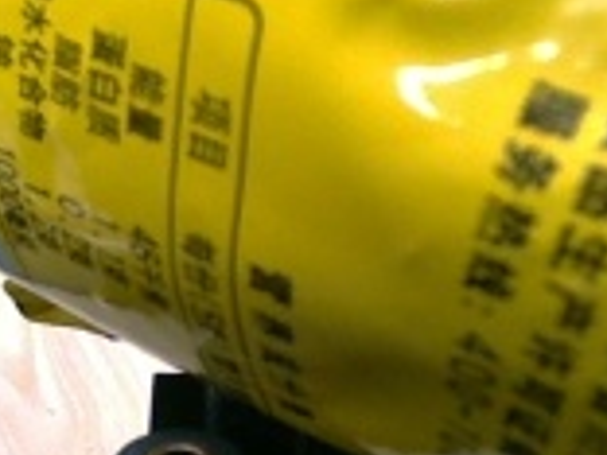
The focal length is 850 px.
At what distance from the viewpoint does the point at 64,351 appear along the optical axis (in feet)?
1.03

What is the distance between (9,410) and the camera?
28.4 centimetres

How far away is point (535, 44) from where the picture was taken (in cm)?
5.8

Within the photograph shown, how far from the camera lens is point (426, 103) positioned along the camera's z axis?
0.192ft

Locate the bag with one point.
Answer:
[531,145]
